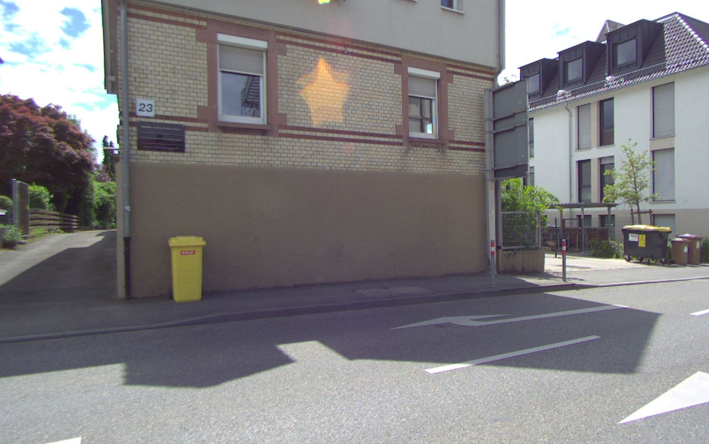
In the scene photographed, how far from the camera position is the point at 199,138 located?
820 cm

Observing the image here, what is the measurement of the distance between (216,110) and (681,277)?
40.5ft

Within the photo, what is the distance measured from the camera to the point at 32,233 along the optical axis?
1590 cm

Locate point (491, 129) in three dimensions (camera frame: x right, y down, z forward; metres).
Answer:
(3.55, -2.31, 11.28)

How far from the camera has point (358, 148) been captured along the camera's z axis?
9740 millimetres

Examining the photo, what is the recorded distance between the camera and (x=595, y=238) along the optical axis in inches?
740

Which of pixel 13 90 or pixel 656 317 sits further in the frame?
pixel 13 90

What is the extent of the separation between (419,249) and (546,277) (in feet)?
9.85

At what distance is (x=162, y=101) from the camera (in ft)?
25.7

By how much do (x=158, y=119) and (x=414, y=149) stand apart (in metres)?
5.65

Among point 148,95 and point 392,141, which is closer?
point 148,95

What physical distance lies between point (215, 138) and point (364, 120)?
3331 mm

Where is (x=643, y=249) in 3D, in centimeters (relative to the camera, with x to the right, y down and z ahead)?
(1060, 99, 1590)

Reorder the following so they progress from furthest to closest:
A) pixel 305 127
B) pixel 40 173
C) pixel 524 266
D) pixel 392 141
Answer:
pixel 40 173 → pixel 524 266 → pixel 392 141 → pixel 305 127

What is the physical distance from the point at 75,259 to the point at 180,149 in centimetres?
445

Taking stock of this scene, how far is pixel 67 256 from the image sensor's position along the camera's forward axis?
10.4 m

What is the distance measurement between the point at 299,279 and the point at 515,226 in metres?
6.78

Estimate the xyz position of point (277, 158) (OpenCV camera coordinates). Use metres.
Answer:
(-1.57, -1.25, 8.86)

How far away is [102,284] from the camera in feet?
26.9

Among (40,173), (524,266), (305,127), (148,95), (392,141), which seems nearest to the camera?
(148,95)

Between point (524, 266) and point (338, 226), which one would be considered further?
point (524, 266)

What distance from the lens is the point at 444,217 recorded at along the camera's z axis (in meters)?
10.8

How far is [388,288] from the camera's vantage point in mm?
8202
